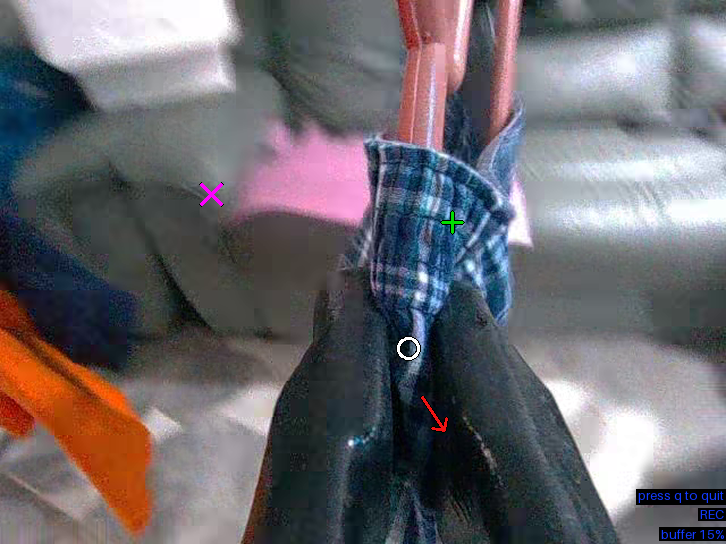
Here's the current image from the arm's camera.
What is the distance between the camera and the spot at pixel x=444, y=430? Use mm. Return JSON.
{"value_mm": 64}
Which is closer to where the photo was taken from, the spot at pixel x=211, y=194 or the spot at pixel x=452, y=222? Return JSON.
{"value": "spot at pixel x=452, y=222"}
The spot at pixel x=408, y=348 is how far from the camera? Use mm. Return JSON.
{"value_mm": 70}
